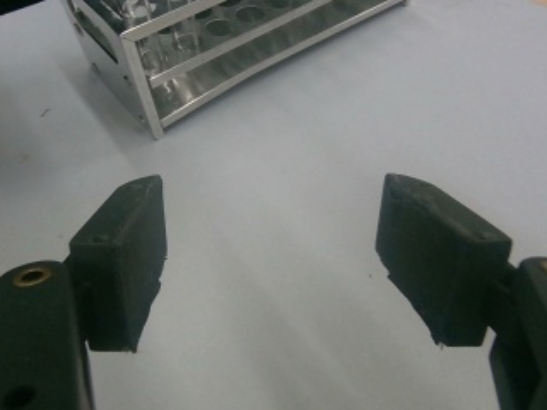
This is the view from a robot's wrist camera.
**In this picture, how far from the camera is the point at (317,74)?**
about 11in

**Estimate the distance between the camera and the white table at pixel (363,111).**
about 10in

**What is the range offset of the point at (423,17) behind the point at (370,233)?**
about 4in

**How far is the point at (529,142) from where the picture was taken?**
about 9in

**Given the point at (366,98) and the point at (139,202), return the one closer to the camera.**
the point at (139,202)

**The point at (62,87): less than 5in from camera? Answer yes or no.**
no

**If I drew a straight line from the white table at pixel (363,111) to the point at (370,233), how long would it be?**
about 4in

